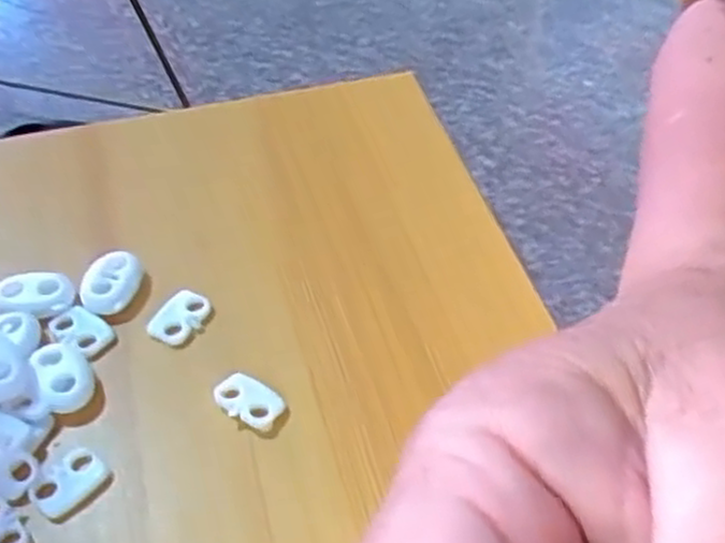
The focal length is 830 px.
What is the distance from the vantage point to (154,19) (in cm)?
148.5

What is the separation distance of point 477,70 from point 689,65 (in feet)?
3.529

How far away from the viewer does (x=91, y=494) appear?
20.6 cm

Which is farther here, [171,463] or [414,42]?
[414,42]

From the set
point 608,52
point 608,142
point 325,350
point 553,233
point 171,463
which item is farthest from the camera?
point 608,52

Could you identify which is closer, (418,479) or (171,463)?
(418,479)

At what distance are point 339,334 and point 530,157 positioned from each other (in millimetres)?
959

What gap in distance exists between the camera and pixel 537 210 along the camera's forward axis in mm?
1067

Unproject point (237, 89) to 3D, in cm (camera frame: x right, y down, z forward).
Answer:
(-19.7, -28.8, 132.2)

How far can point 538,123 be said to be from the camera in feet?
3.965

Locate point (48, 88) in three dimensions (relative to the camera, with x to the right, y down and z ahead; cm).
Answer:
(-46.7, -27.3, 125.5)

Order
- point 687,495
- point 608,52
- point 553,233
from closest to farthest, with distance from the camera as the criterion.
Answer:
point 687,495 → point 553,233 → point 608,52

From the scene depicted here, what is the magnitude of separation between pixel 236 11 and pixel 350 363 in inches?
53.27

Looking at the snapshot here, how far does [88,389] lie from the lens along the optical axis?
22.3cm

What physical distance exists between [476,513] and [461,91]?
1217mm

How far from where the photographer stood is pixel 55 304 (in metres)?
0.244

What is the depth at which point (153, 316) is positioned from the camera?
0.243 m

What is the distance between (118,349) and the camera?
0.238m

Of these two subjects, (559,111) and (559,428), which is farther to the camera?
(559,111)

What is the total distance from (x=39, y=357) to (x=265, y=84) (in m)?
1.144

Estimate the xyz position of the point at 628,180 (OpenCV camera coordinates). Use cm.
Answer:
(35.2, -12.0, 108.9)

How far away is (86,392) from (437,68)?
3.769ft

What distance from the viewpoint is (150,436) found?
0.218 m
